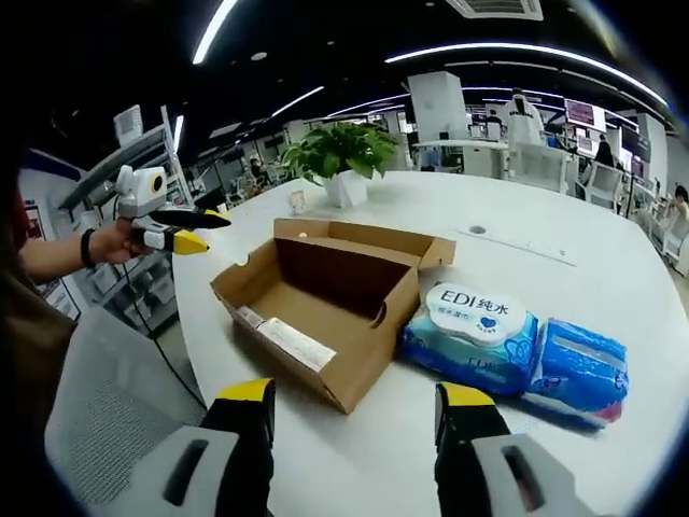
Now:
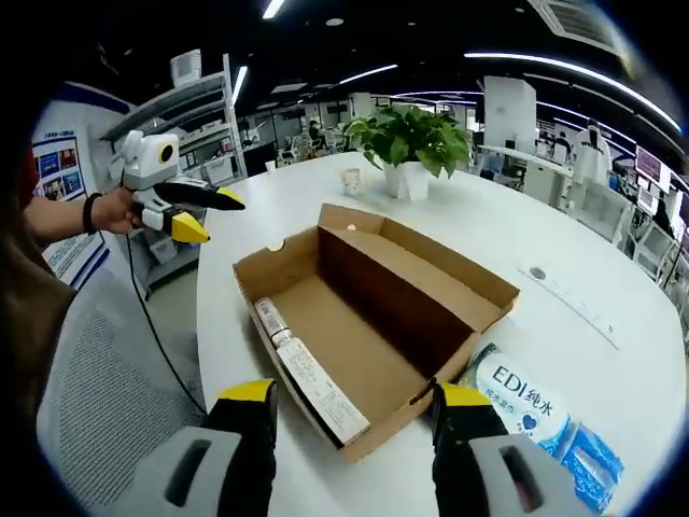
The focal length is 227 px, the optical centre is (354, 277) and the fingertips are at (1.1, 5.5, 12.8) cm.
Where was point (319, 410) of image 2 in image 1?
[299, 358]
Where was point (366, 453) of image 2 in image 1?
[353, 398]
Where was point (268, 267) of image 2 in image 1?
[240, 280]
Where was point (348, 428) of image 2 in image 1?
[323, 362]
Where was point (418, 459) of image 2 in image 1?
[405, 396]
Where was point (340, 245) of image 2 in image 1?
[295, 246]
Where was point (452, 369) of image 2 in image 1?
[404, 302]
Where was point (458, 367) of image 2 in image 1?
[410, 301]
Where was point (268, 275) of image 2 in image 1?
[241, 286]
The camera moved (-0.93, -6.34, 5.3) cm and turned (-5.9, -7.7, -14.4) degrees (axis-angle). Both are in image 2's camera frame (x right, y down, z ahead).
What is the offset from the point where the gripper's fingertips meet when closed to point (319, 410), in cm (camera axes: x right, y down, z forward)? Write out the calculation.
Match in image 1: (299, 358)
Lens distortion: too large to triangulate
Depth ≈ 16.0 cm
Right of the camera ≈ -2.9 cm
Down from the camera ≈ 10.8 cm
From the fingertips = (right, down, depth) - fingertips = (-2.9, 10.8, 16.0) - (1.1, 5.5, 12.8) = (-4.0, 5.3, 3.2) cm
If I closed now, would that point be between the fingertips? no
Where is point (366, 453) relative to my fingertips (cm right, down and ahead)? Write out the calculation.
Match in image 1: (353, 398)
Lens distortion: too large to triangulate
Depth ≈ 16.4 cm
Right of the camera ≈ 1.1 cm
Down from the camera ≈ 16.4 cm
From the fingertips = (right, down, depth) - fingertips = (1.1, 16.4, 16.4) - (1.1, 5.5, 12.8) = (0.0, 10.9, 3.6) cm
If I closed now, would that point be between the fingertips? no
